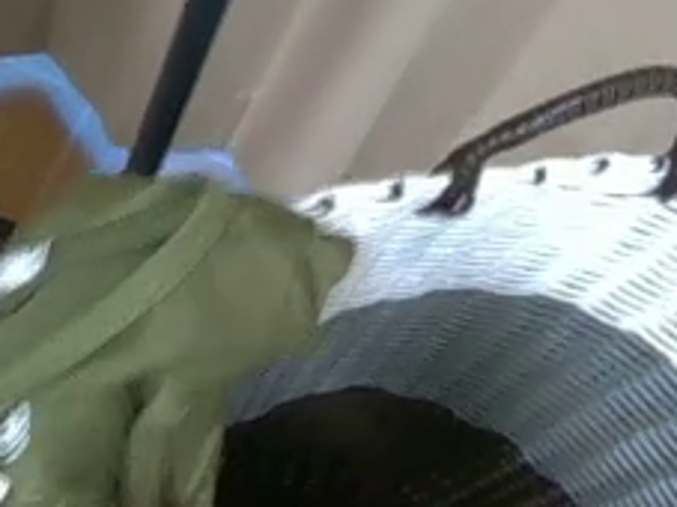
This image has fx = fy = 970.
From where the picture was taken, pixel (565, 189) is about 46 cm away.
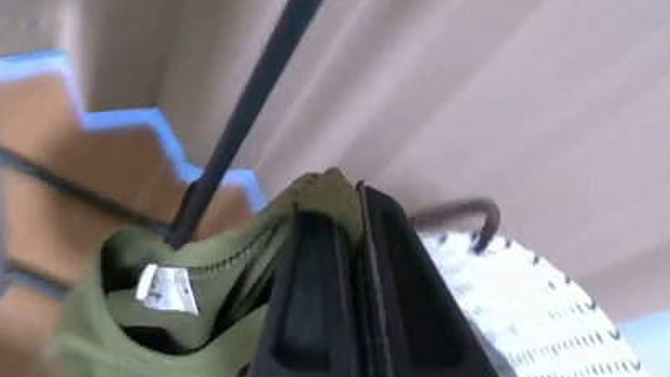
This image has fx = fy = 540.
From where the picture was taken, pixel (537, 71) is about 69 cm away.
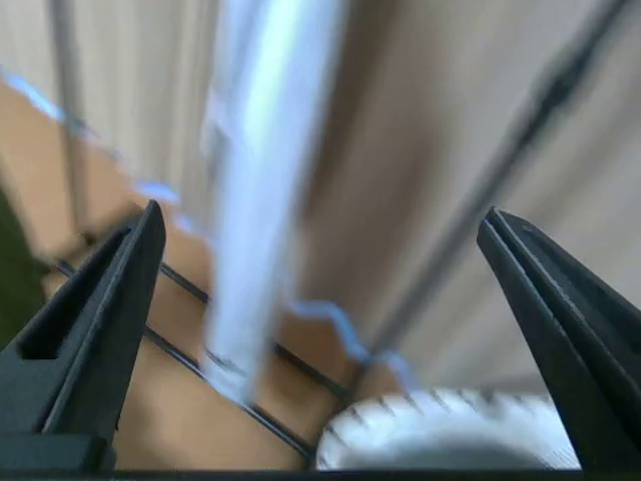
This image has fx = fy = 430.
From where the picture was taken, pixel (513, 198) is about 75 cm away.
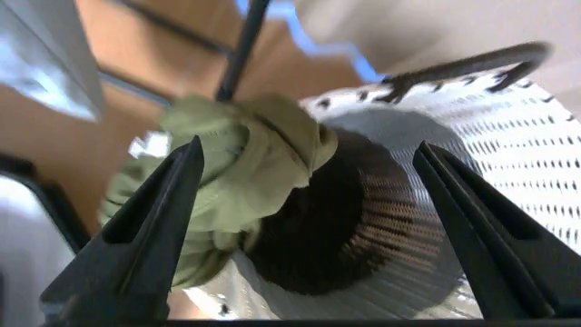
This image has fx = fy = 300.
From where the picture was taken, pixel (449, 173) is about 12 cm away.
